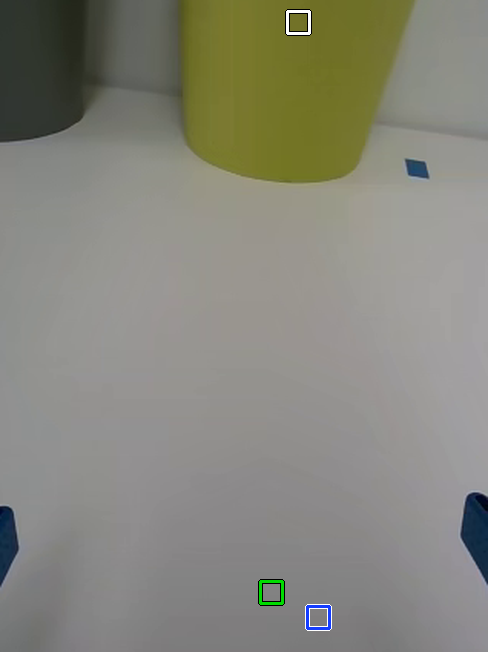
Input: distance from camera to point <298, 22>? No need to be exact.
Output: 400 millimeters.
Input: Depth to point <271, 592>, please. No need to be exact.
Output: 212 millimeters.
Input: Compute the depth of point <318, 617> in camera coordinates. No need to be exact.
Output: 207 millimeters.
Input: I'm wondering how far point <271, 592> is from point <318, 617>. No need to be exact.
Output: 18 millimeters.
